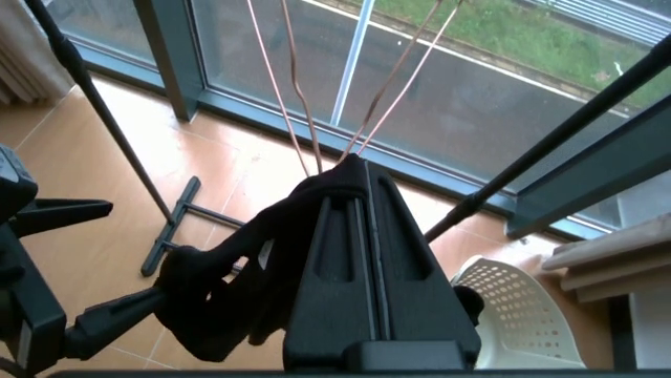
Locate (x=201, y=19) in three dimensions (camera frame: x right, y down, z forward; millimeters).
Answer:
(-463, -598, 1179)

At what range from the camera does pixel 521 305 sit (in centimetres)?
112.5

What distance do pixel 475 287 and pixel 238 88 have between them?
1.219 meters

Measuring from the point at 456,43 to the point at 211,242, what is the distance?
1042 mm

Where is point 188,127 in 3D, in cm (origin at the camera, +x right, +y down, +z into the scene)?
(-61.1, -26.3, 142.0)

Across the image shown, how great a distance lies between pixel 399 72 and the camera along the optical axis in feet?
3.720

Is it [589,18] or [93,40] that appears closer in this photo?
[589,18]

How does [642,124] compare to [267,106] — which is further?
[267,106]

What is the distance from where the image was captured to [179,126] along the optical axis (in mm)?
1416

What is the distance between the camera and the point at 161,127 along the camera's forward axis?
4.590ft

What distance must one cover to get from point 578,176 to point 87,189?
1768 mm

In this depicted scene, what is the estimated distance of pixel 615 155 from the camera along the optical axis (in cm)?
106.1

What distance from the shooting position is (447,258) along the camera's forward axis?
4.505ft

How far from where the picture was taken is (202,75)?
1385mm

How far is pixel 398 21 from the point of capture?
974 millimetres

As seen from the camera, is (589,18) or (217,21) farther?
(217,21)

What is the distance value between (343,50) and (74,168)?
1086 millimetres

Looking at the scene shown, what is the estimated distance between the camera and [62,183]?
4.056 feet

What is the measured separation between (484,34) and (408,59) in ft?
0.759

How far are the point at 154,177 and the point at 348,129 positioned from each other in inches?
31.46

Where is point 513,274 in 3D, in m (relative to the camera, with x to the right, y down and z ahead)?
(0.578, 0.271, 1.093)
